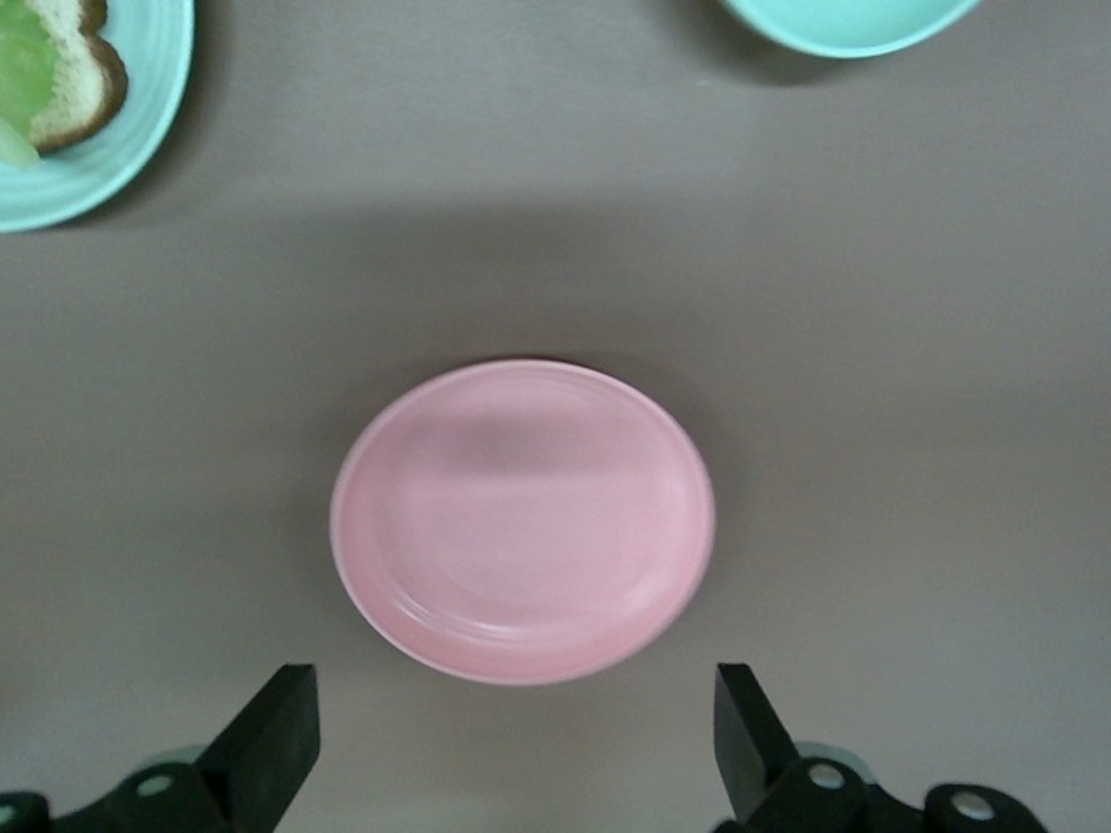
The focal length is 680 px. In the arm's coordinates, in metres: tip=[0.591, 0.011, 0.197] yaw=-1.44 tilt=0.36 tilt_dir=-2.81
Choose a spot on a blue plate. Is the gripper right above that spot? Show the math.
Blue plate: at (148, 33)
Where the gripper would land: (510, 388)
Gap right in the picture ~ -0.136 m
Gap up in the picture ~ 0.157 m
Picture right, in the arm's axes = (cos(yaw), sin(yaw)) = (cos(-1.44), sin(-1.44)) = (0.130, -0.991)
Picture up, in the arm's axes = (-sin(yaw), cos(yaw)) = (0.991, 0.130)
Move = gap right * picture right + gap up * picture up = -0.136 * (0.130, -0.991) + 0.157 * (0.991, 0.130) = (0.138, 0.155) m
Goal = tip + move = (0.591, 0.011) + (0.138, 0.155) = (0.729, 0.166) m
Length of the move = sqrt(0.138**2 + 0.155**2) = 0.208 m
Lined up (within 0.02 m)? 0.208 >= 0.02, so no
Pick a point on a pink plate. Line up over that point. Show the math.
Pink plate: at (523, 507)
Where the gripper would land: (510, 388)
Gap right in the picture ~ 0.004 m
Gap up in the picture ~ -0.072 m
Picture right, in the arm's axes = (cos(yaw), sin(yaw)) = (cos(-1.44), sin(-1.44)) = (0.130, -0.991)
Picture up, in the arm's axes = (-sin(yaw), cos(yaw)) = (0.991, 0.130)
Move = gap right * picture right + gap up * picture up = 0.004 * (0.130, -0.991) + (-0.072) * (0.991, 0.130) = (-0.071, -0.013) m
Goal = tip + move = (0.591, 0.011) + (-0.071, -0.013) = (0.520, -0.002) m
Length of the move = sqrt((-0.071)**2 + (-0.013)**2) = 0.072 m
Lined up before the move (within 0.02 m)? 0.072 >= 0.02, so no
